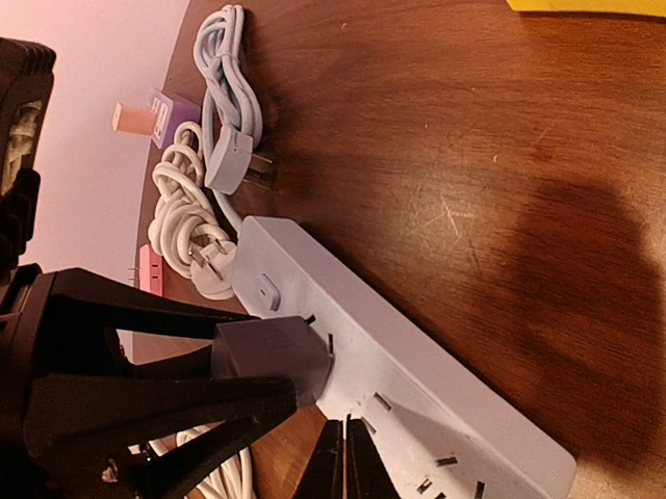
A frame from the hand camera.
<question>what depth is the spot at pixel (335, 136) at</question>
<answer>Somewhere near 16.7 cm.</answer>
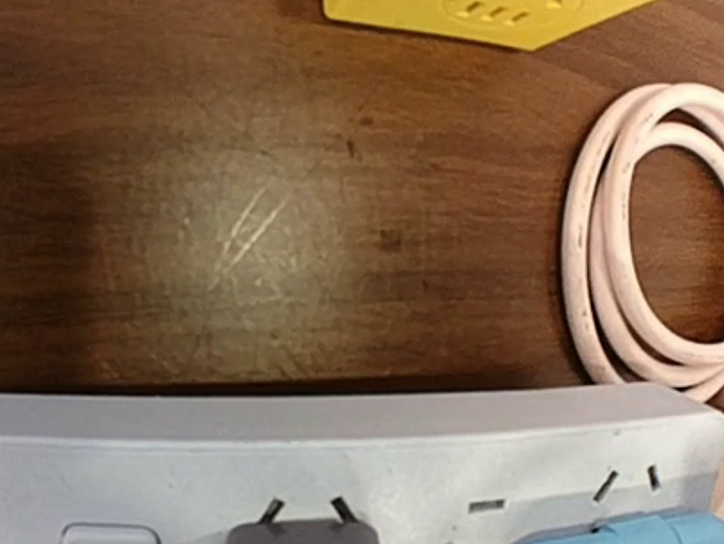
<question>what depth is the spot at pixel (249, 190) at</question>
<answer>Somewhere near 13.5 cm.</answer>
